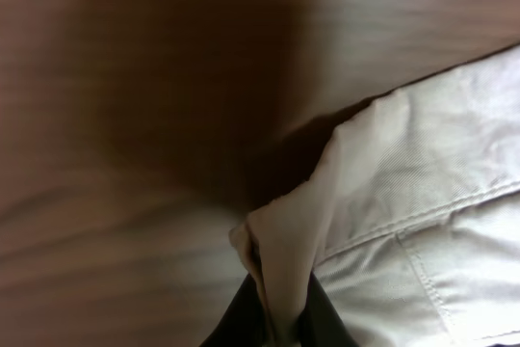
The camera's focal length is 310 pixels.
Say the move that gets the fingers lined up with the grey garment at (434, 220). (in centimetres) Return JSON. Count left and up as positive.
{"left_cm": -5.1, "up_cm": 1.3}

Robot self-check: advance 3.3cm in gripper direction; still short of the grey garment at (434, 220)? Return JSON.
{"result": false}

